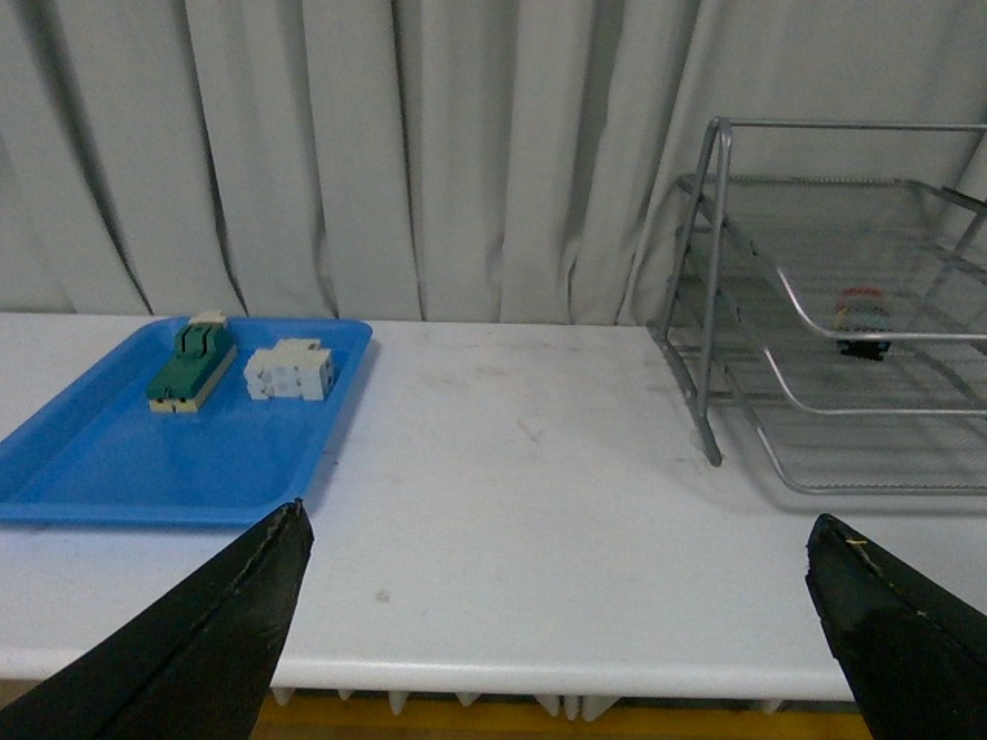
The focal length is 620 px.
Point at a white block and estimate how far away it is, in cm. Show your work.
Location: (290, 372)
Endpoints: (246, 368), (333, 370)
Apparent size = √((333 - 246)² + (370 - 368)²) = 87 px
Actual size ≈ 8.3 cm
Depth = focal length × actual size / apparent size = 620 × 8.3 / 87 = 59.1 cm
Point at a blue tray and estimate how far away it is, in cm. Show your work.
Location: (141, 446)
Endpoints: (30, 420), (334, 424)
Apparent size = √((334 - 30)² + (424 - 420)²) = 304 px
Actual size ≈ 25.7 cm
Depth = focal length × actual size / apparent size = 620 × 25.7 / 304 = 52.4 cm
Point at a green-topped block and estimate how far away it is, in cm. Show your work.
Location: (192, 364)
Endpoints: (172, 355), (217, 383)
Apparent size = √((217 - 172)² + (383 - 355)²) = 53 px
Actual size ≈ 5.4 cm
Depth = focal length × actual size / apparent size = 620 × 5.4 / 53 = 63.2 cm
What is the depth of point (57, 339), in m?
0.704
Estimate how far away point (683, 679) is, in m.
0.361
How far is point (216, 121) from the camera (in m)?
0.616
